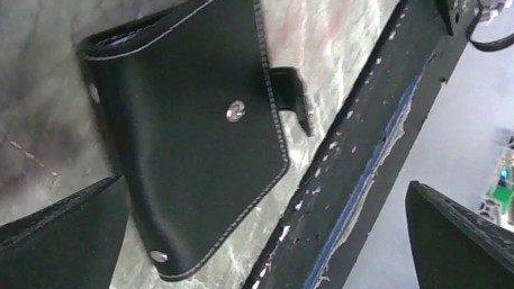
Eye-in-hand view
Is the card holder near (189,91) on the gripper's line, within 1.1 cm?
nope
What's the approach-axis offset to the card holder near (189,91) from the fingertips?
It's 3.8 cm.
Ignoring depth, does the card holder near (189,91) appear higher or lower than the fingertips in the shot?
In the shot, the card holder near (189,91) appears higher than the fingertips.
